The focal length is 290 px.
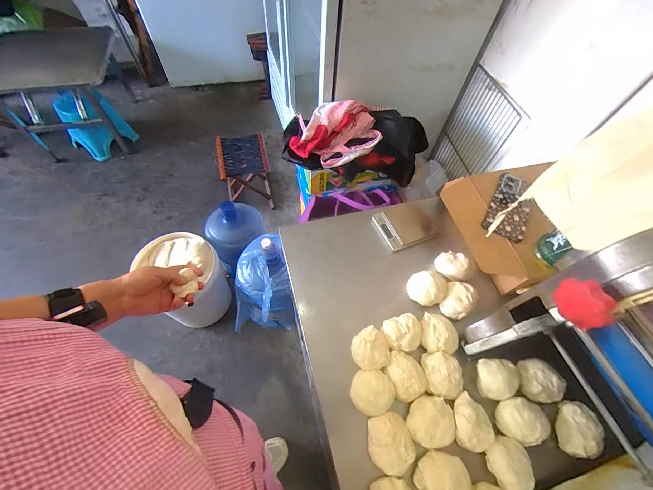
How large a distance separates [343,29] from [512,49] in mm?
545

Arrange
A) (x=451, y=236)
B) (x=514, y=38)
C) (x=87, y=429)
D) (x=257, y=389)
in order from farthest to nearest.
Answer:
(x=257, y=389)
(x=514, y=38)
(x=451, y=236)
(x=87, y=429)

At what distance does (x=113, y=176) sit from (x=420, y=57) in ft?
5.623

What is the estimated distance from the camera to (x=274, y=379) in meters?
1.210

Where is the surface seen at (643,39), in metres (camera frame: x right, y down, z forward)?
(0.671, -0.434, 0.608)

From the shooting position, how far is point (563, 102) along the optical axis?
0.807m

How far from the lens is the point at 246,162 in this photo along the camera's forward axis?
1471mm

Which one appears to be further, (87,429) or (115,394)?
(115,394)

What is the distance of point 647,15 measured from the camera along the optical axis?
0.589 meters

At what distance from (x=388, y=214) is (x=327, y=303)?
0.258m

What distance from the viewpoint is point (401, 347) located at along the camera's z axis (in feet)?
1.654

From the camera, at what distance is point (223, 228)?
1.143m

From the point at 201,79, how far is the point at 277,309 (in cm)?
177.9

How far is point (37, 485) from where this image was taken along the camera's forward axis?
0.162m

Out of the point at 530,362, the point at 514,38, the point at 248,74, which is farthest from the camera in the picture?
the point at 248,74

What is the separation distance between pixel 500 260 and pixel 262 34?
6.379 ft

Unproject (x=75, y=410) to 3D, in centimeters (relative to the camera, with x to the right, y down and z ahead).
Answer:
(-18.0, 11.8, 20.6)

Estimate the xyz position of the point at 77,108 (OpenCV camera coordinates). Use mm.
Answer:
(-1295, -711, 1497)

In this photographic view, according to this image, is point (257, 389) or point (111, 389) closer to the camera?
point (111, 389)

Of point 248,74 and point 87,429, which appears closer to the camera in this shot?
point 87,429

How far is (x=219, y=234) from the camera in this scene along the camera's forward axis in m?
1.140

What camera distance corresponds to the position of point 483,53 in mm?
1005

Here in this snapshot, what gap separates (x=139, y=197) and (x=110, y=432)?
1.675m
